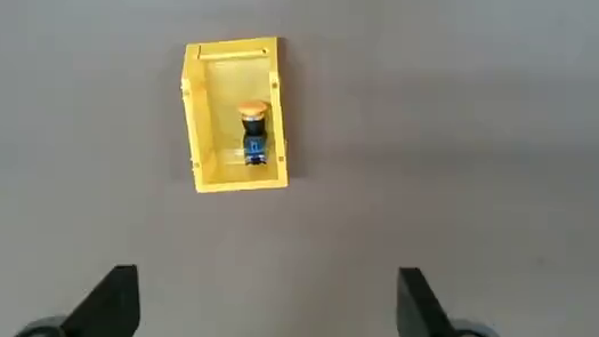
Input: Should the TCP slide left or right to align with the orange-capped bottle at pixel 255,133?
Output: Pretty sure it's left.
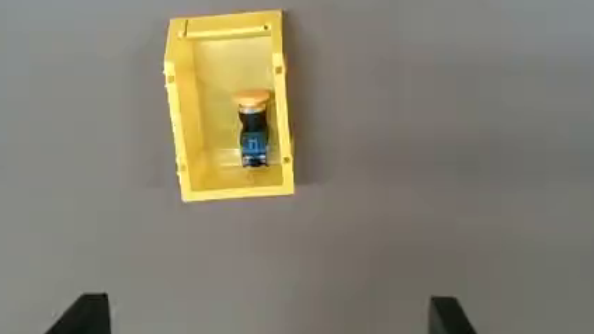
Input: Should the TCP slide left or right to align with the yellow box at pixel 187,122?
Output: Pretty sure it's left.
